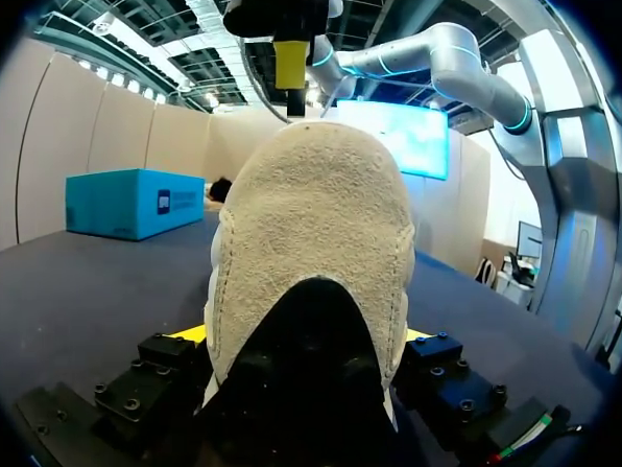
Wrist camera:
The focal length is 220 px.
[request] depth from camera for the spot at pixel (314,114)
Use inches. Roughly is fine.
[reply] 82 in.
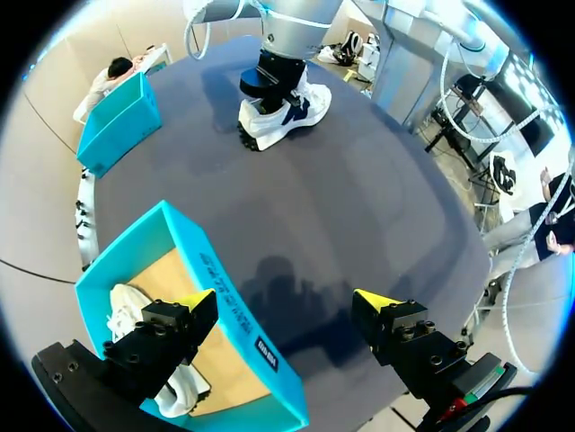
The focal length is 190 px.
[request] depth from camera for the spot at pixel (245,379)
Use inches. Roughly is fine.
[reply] 10 in.
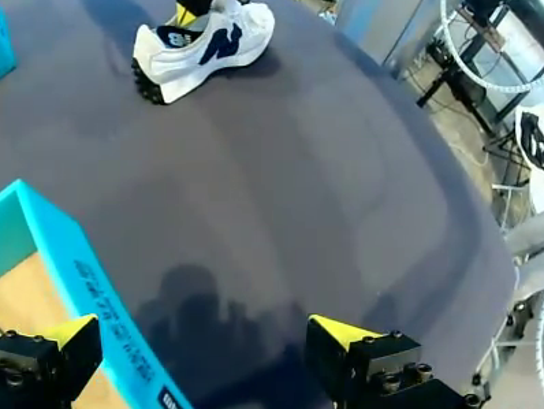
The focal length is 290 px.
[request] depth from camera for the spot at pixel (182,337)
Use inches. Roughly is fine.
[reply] 12 in.
